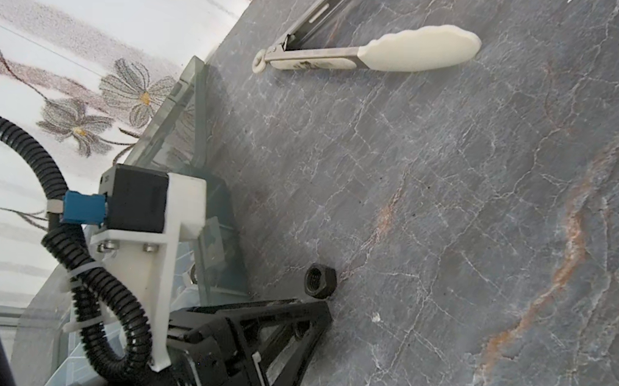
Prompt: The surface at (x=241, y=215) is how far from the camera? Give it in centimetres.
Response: 38.8 centimetres

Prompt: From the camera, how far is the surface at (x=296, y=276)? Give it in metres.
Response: 0.311 metres

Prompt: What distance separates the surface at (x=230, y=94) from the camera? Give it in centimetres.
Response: 47.4 centimetres

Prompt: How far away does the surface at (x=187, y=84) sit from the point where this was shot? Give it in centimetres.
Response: 55.0 centimetres

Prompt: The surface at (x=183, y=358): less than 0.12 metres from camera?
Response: Nope

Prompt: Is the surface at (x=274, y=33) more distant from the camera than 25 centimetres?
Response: Yep

